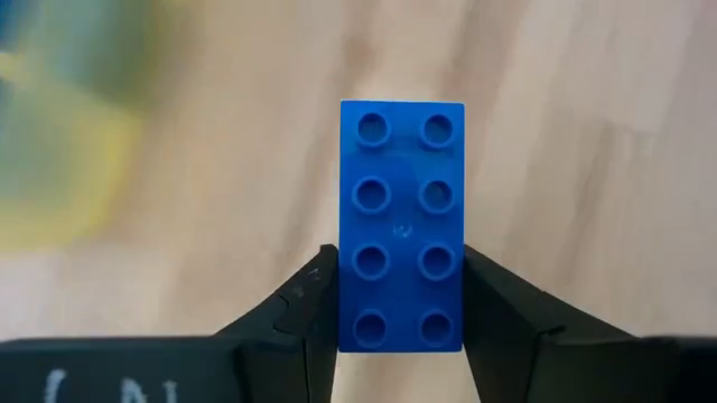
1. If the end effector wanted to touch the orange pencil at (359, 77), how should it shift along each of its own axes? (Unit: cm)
I don't see an orange pencil.
